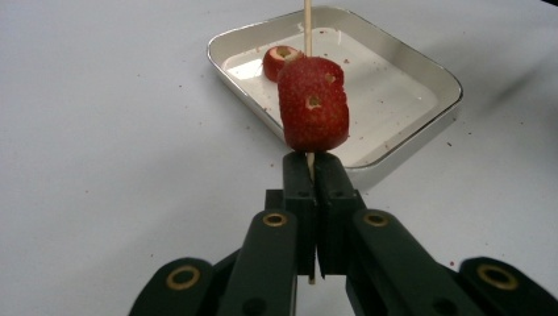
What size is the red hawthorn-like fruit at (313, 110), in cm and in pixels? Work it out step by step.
Real size ≈ 2.6 cm
Endpoints: (308, 56), (318, 150)
Size in pixels = √((318 - 308)² + (150 - 56)²) = 95 px
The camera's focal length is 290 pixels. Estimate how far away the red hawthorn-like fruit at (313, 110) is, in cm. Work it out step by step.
Distance from the camera = focal length · real size / size in pixels = 290 · 2.6 / 95 = 7.9 cm
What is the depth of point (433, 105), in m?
0.218
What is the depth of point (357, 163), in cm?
17.4
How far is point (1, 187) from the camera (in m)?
0.143
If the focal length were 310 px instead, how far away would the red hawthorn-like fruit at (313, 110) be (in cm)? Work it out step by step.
Distance from the camera = focal length · real size / size in pixels = 310 · 2.6 / 95 = 8.5 cm
